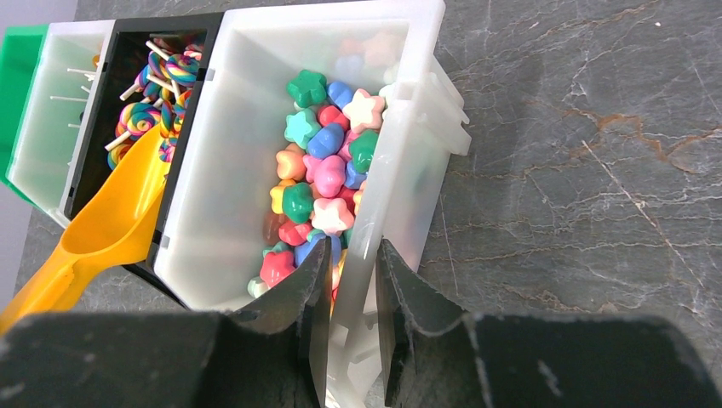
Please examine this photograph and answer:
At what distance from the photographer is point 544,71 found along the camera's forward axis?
18.0cm

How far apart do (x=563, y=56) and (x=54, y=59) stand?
39.1cm

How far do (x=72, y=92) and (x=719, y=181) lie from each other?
0.451 meters

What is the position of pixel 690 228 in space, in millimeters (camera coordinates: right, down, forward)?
(131, 9, 144)

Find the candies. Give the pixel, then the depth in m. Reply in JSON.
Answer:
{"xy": [321, 174], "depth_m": 0.203}

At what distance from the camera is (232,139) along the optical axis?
0.200 metres

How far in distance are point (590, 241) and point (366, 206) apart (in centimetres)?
10.5

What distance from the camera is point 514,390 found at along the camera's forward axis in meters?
0.031

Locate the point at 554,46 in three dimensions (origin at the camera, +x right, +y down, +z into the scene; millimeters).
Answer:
(96, -78, 179)

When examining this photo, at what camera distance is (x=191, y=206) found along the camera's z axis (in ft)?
0.621

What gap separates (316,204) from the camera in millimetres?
202

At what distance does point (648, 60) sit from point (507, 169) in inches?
2.88

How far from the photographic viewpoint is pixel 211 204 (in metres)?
0.198

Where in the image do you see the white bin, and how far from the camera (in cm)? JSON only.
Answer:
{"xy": [217, 161], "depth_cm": 19.6}

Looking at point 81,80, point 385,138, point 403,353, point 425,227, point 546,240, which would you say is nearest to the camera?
point 403,353

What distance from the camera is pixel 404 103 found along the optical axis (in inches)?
5.07

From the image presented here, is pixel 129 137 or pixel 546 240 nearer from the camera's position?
pixel 546 240

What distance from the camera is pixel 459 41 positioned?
0.672 feet

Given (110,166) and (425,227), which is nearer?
(425,227)
